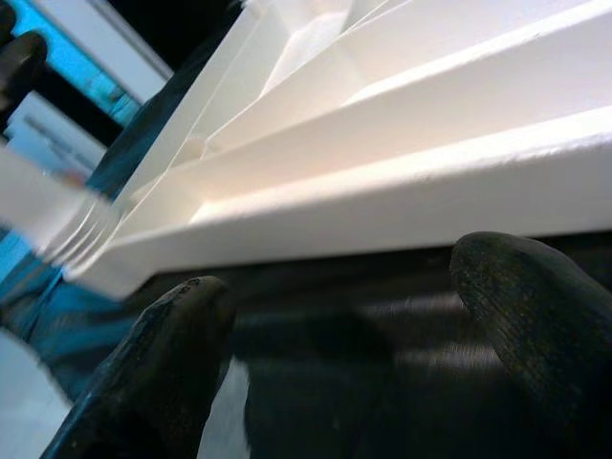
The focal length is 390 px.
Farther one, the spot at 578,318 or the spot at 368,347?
The spot at 368,347.
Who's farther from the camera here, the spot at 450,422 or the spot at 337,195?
The spot at 337,195.
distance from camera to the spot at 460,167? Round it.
4 inches.
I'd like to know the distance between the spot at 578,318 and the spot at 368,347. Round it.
3 inches.
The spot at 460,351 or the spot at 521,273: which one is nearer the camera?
The spot at 521,273.
